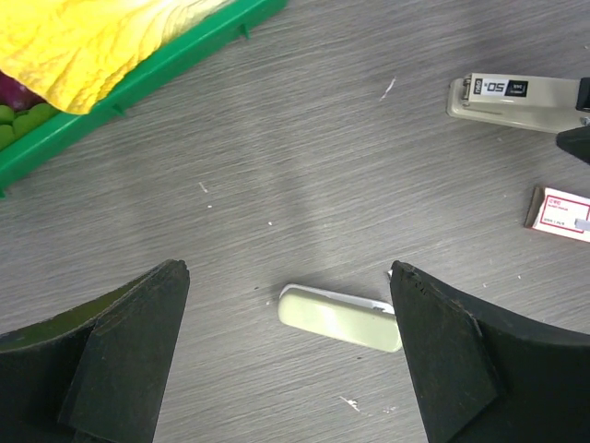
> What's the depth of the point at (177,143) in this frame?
The point at (177,143) sits about 31.7 cm away.
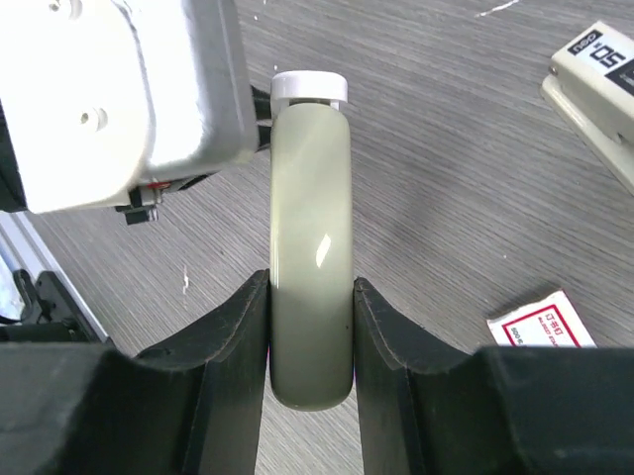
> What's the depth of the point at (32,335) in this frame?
The point at (32,335) sits about 33.5 cm away.
